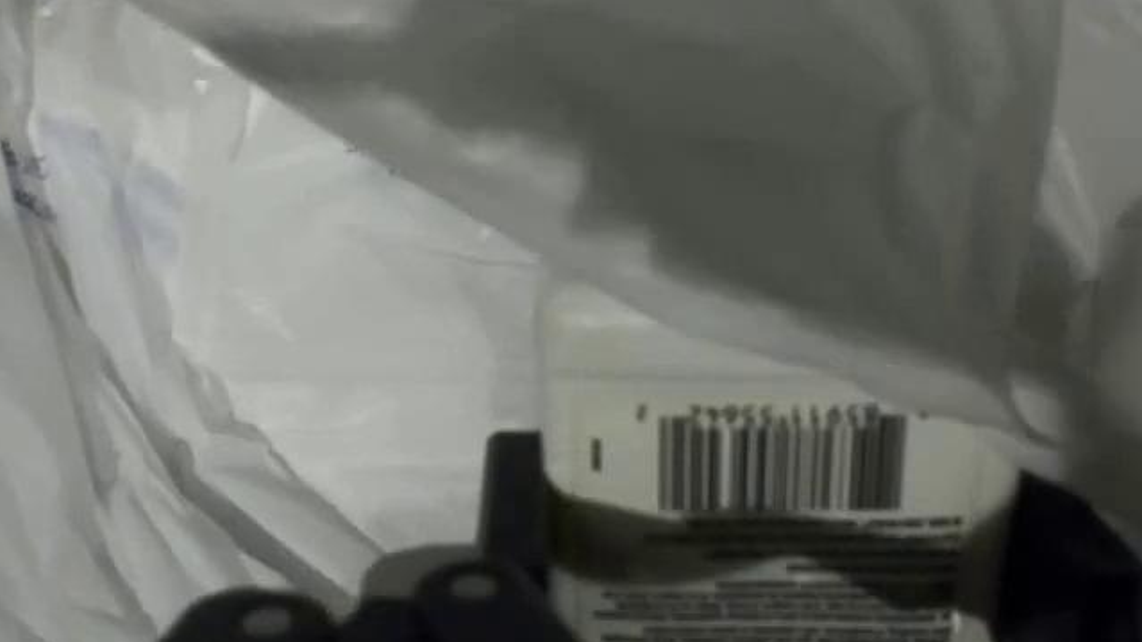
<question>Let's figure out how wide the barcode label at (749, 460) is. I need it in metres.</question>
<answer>The barcode label at (749, 460) has a width of 0.012 m.</answer>
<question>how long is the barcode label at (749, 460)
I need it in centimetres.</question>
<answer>Judging from the image, the barcode label at (749, 460) is about 2.6 cm long.</answer>
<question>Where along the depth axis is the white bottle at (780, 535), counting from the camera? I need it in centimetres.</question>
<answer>Along the camera's viewing axis, the white bottle at (780, 535) is 14.6 cm out.</answer>
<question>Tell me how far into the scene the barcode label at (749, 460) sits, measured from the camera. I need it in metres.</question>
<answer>Measured from the camera, the barcode label at (749, 460) is 0.145 m away.</answer>
